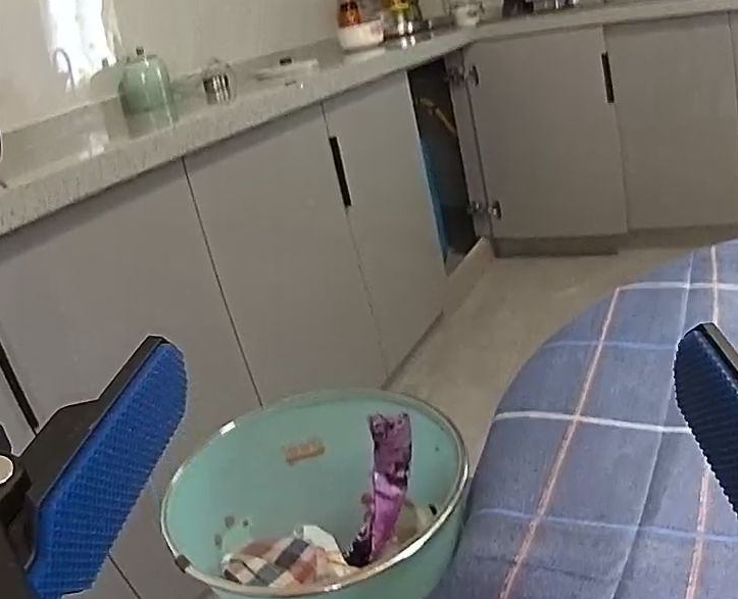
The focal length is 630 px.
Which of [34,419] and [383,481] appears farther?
[34,419]

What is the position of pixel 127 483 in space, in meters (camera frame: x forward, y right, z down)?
(0.101, -0.041, 0.033)

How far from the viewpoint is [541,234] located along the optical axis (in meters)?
2.043

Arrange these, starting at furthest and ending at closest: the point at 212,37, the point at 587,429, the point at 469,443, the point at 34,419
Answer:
the point at 212,37 > the point at 469,443 > the point at 34,419 > the point at 587,429

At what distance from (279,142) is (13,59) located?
67.6 cm

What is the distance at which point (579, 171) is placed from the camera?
187.7 cm

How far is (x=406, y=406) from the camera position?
50.2 cm

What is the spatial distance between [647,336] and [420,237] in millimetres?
1171

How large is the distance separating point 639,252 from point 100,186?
66.67 inches

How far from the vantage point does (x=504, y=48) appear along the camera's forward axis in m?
1.790

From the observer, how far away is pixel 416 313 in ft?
5.350

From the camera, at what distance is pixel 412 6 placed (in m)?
2.315

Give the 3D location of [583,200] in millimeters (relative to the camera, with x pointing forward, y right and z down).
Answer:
(1917, 683, -302)

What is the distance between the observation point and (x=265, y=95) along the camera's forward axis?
3.392 ft

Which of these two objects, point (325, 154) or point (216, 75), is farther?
point (216, 75)

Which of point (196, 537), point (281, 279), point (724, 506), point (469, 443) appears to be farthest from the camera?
point (469, 443)

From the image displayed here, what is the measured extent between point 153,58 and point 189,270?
0.725 meters

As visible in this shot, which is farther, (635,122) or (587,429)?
(635,122)

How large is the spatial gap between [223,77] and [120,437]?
1590 millimetres

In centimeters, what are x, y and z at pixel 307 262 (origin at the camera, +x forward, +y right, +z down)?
(121.4, -11.8, -6.9)

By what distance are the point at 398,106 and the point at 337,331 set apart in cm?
57.3

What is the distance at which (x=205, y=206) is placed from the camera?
966 millimetres

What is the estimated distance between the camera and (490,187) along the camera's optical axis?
2.042 m
